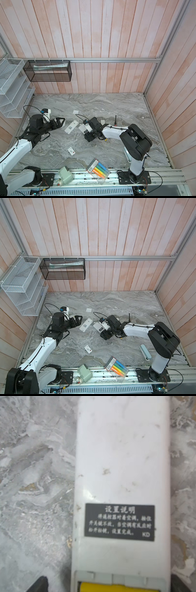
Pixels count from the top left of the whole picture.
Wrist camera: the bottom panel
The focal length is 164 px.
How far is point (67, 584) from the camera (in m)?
0.11
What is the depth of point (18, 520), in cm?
11.6
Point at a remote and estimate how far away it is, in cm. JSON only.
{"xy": [122, 450], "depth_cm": 9.1}
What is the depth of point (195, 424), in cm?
10.1
